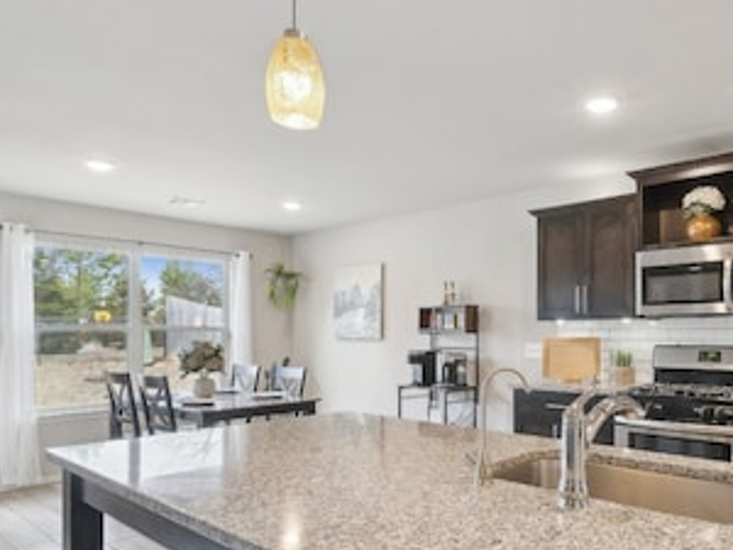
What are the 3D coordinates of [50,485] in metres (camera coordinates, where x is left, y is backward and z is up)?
(2.47, -5.45, -1.76)

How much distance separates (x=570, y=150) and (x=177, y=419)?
3.06 meters

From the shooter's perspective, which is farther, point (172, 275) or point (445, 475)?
point (172, 275)

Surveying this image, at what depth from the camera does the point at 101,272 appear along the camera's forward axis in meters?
6.16

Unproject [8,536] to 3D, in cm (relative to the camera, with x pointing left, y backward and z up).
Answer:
(212, -413, -164)

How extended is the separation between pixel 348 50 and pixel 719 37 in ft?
4.83

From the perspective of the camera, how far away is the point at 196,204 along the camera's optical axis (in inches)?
228

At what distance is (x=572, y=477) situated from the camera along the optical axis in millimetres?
1218

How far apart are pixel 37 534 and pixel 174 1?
3.38 metres

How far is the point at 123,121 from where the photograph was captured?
3.72 meters

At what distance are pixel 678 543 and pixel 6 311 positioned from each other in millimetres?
5642

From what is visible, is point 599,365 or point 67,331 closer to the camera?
point 599,365

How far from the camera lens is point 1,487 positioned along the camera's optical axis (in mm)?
5359

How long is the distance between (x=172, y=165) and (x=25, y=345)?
2156 mm

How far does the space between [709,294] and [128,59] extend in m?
3.10

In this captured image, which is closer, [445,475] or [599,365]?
[445,475]

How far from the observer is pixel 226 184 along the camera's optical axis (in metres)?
5.03

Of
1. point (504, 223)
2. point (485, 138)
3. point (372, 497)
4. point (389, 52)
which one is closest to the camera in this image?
point (372, 497)

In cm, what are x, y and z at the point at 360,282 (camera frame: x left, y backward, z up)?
(-1, -625, -11)

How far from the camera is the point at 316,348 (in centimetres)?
684

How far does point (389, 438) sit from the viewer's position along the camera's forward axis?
6.54 ft

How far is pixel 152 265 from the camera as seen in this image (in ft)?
21.1

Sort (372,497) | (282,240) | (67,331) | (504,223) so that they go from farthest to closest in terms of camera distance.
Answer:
(282,240) → (67,331) → (504,223) → (372,497)
